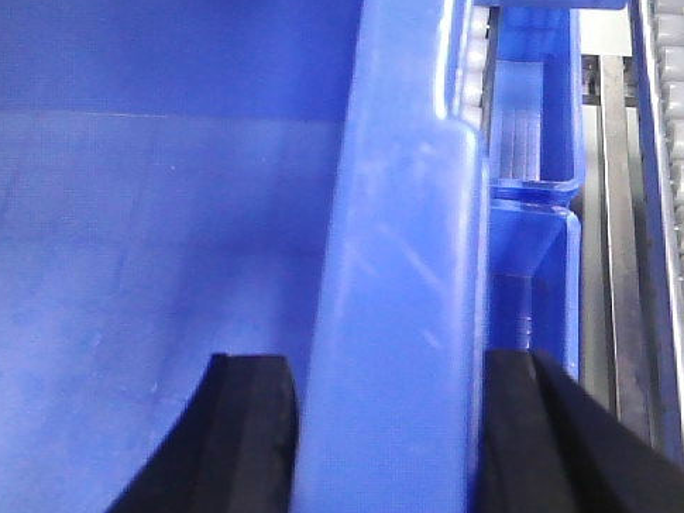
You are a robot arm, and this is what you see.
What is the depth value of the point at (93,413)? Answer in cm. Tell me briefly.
Around 25.3 centimetres.
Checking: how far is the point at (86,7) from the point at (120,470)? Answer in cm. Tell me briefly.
Around 17.5 centimetres.
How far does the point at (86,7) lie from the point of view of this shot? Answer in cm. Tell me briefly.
About 26.6 centimetres from the camera.
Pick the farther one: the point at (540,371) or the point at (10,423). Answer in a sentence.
That would be the point at (10,423).
